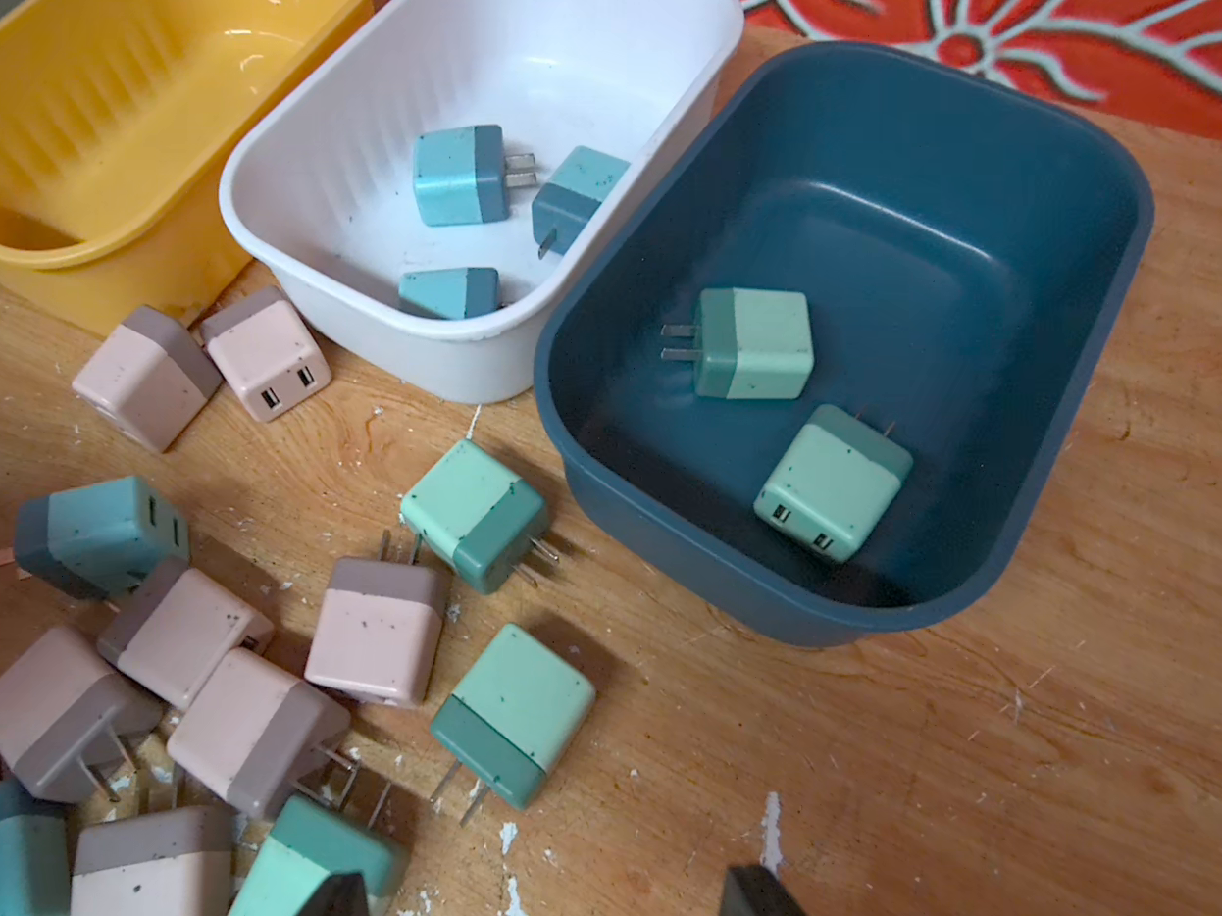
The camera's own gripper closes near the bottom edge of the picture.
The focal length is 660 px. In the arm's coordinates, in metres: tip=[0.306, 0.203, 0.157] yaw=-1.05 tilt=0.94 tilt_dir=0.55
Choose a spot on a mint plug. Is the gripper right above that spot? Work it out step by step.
Mint plug: pixel (274, 891)
Going straight down, the gripper lands at: (561, 900)
Error right in the picture ≈ -0.088 m
Error up in the picture ≈ 0.001 m
Picture right, in the arm's axes = (cos(yaw), sin(yaw)) = (cos(-1.05), sin(-1.05)) = (0.498, -0.867)
Picture up, in the arm's axes = (-sin(yaw), cos(yaw)) = (0.867, 0.498)
Move = error right × picture right + error up × picture up = -0.088 × (0.498, -0.867) + 0.001 × (0.867, 0.498) = (-0.043, 0.077) m
New position = tip + move = (0.306, 0.203) + (-0.043, 0.077) = (0.263, 0.280) m
Length of the move = √((-0.043)² + 0.077²) = 0.088 m
Lined up (within 0.02 m)? 0.088 ≥ 0.02, so no
